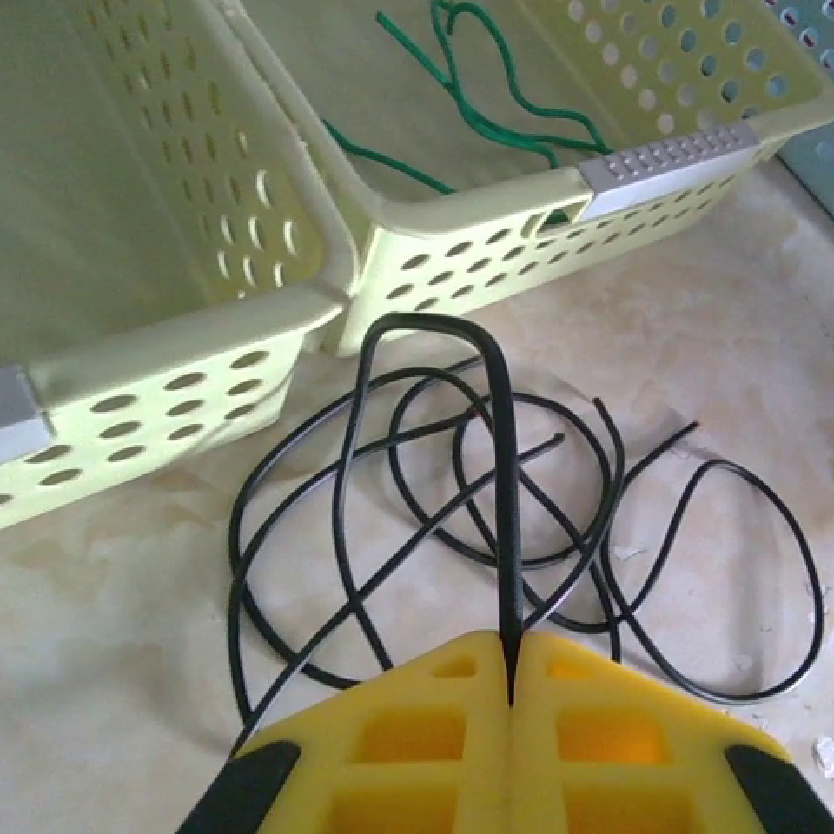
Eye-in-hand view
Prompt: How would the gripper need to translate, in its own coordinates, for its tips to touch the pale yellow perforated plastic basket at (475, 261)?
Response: To land the fingertips on the pale yellow perforated plastic basket at (475, 261), translate the gripper 1.1cm to the left, 2.4cm up and 14.0cm forward.

